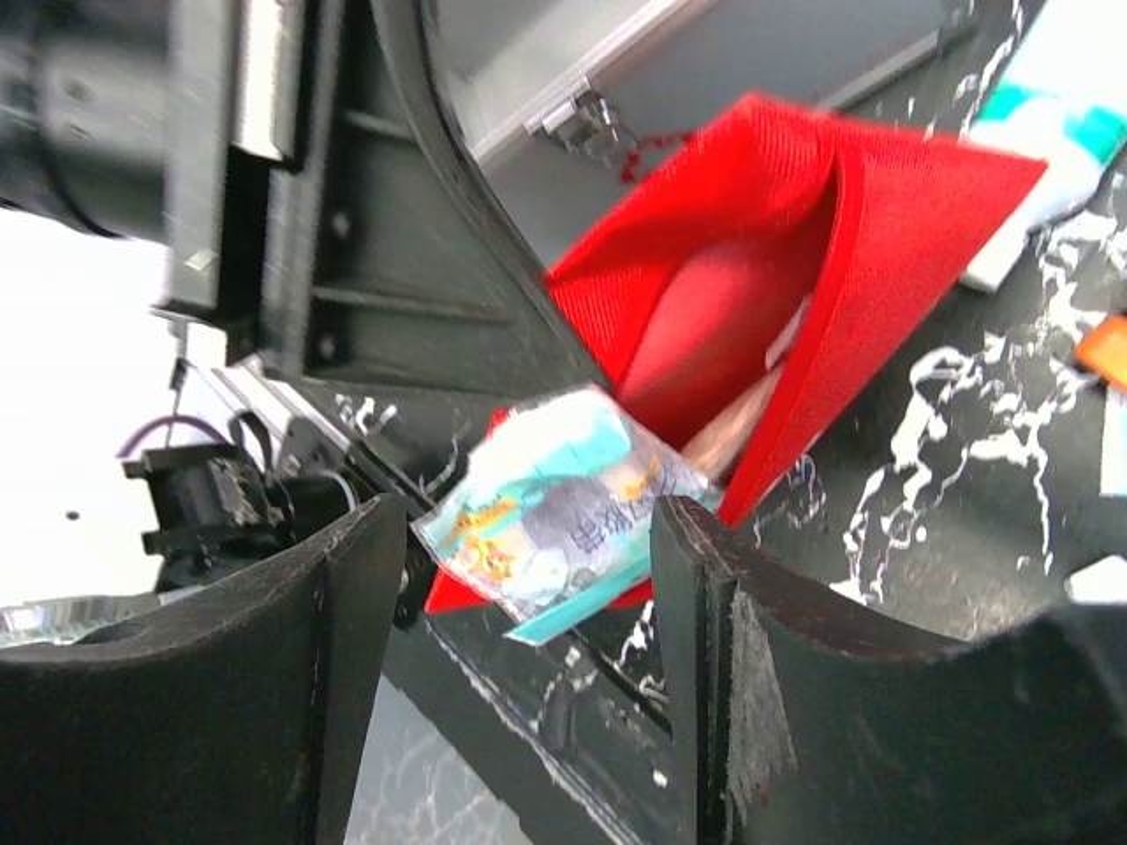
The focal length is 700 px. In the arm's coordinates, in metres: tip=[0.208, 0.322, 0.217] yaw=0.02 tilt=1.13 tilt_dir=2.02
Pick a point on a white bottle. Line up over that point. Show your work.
White bottle: at (1053, 110)
Where the gripper would land: (629, 503)
Error right in the image ≈ 0.089 m
Error up in the image ≈ 0.123 m
Image right, in the arm's axes = (cos(yaw), sin(yaw)) = (cos(0.02), sin(0.02)) = (1.000, 0.020)
Image up, in the arm's axes = (-sin(yaw), cos(yaw)) = (-0.020, 1.000)
Move = error right × image right + error up × image up = 0.089 × (1.000, 0.020) + 0.123 × (-0.020, 1.000) = (0.087, 0.125) m
Goal = tip + move = (0.208, 0.322) + (0.087, 0.125) = (0.295, 0.447) m
Distance to move = √(0.087² + 0.125²) = 0.152 m
Lined up before moving (within 0.02 m)? 0.152 ≥ 0.02, so no
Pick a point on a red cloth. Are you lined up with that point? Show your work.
Red cloth: at (784, 203)
Where the gripper would land: (629, 503)
Error right in the image ≈ 0.048 m
Error up in the image ≈ 0.064 m
Image right, in the arm's axes = (cos(yaw), sin(yaw)) = (cos(0.02), sin(0.02)) = (1.000, 0.020)
Image up, in the arm's axes = (-sin(yaw), cos(yaw)) = (-0.020, 1.000)
Move = error right × image right + error up × image up = 0.048 × (1.000, 0.020) + 0.064 × (-0.020, 1.000) = (0.047, 0.065) m
Goal = tip + move = (0.208, 0.322) + (0.047, 0.065) = (0.255, 0.387) m
Distance to move = √(0.047² + 0.065²) = 0.080 m
Lined up (within 0.02 m)? 0.080 ≥ 0.02, so no
